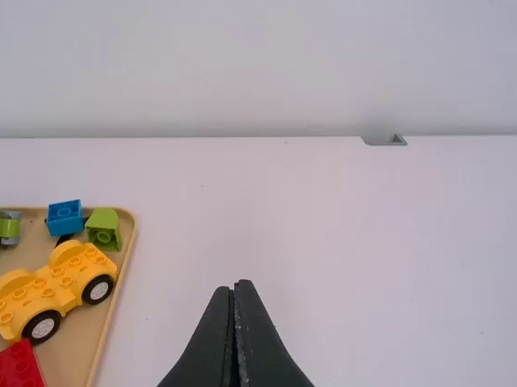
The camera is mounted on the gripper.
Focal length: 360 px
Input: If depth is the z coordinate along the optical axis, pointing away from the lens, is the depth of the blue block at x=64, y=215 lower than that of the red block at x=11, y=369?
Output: no
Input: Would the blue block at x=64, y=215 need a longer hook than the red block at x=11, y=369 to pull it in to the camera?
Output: yes
